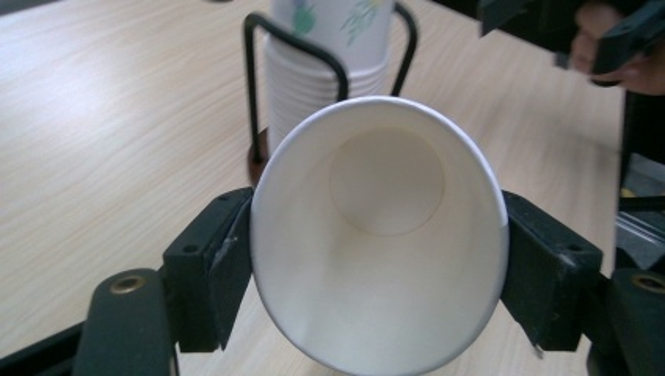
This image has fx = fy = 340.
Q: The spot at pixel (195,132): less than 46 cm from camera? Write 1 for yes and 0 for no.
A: 1
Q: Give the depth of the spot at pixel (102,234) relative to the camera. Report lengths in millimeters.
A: approximately 220 mm
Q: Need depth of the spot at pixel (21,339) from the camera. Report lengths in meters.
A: approximately 0.178 m
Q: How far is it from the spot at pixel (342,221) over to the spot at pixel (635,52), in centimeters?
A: approximately 18.9 cm
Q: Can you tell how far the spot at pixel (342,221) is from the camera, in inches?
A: approximately 4.7 in
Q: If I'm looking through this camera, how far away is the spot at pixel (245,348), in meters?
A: approximately 0.192 m
